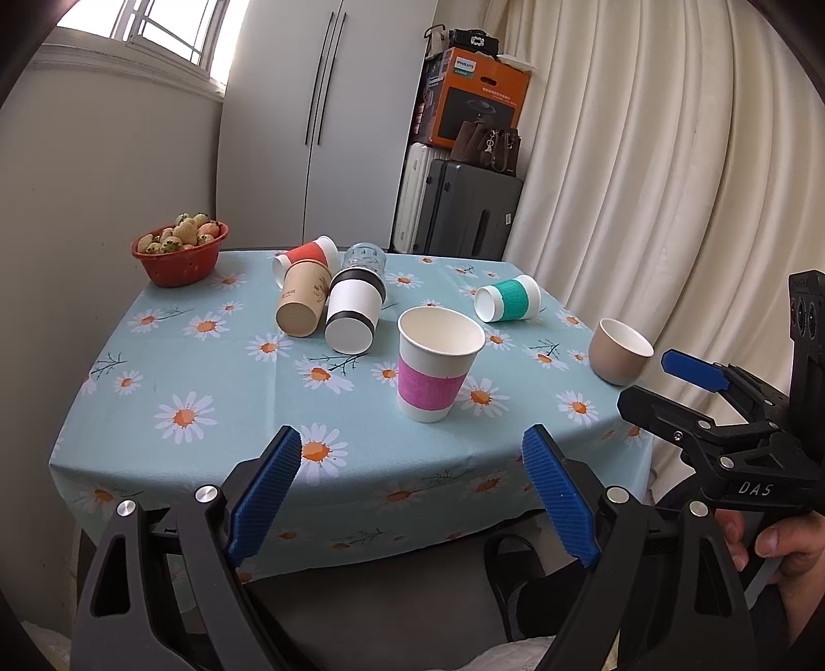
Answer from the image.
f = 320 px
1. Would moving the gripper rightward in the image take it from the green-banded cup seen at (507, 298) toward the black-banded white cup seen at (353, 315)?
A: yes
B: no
B
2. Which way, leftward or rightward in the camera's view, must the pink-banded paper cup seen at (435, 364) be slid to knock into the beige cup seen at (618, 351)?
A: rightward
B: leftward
A
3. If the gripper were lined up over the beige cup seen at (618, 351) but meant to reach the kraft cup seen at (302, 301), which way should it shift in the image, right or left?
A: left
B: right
A
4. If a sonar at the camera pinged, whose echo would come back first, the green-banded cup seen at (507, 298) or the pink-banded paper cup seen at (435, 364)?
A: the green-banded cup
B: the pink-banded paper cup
B
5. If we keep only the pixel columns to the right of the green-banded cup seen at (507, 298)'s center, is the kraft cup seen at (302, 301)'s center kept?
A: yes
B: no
B
